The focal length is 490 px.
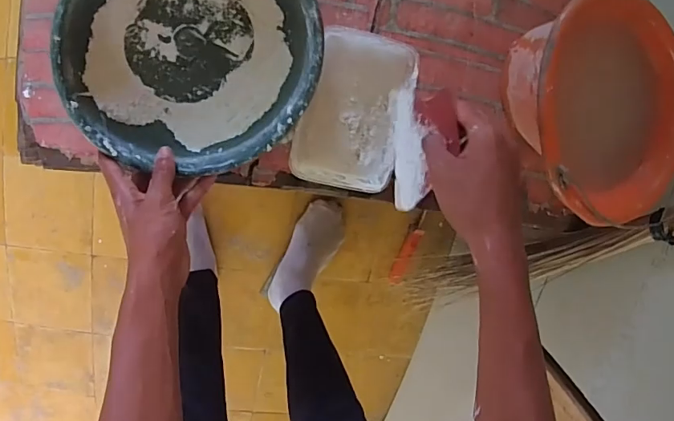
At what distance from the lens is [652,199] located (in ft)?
1.64

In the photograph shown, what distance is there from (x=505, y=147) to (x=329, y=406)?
46.8cm

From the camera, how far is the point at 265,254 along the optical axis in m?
1.03

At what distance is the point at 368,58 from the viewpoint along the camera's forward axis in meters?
0.52

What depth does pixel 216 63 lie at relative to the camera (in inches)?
19.56

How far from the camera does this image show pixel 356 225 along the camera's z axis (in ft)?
3.46

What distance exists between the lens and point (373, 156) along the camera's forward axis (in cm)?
56.3

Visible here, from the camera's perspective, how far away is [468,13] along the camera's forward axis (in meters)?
0.55

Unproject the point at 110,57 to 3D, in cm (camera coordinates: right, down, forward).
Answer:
(-22.6, -16.3, 45.4)

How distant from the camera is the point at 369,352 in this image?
120.5 centimetres

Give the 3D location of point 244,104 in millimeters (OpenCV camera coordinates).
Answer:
(-95, -113, 509)

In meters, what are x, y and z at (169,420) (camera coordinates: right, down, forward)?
(-0.128, 0.165, 0.346)

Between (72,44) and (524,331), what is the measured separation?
0.48 metres

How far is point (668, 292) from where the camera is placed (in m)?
0.54
